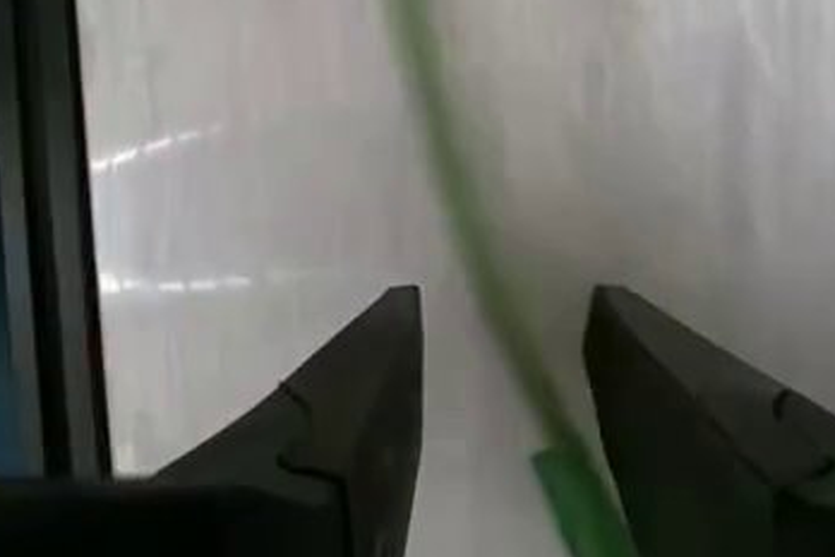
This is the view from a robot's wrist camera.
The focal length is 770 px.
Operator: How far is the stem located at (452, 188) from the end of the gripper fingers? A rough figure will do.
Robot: Roughly 2cm
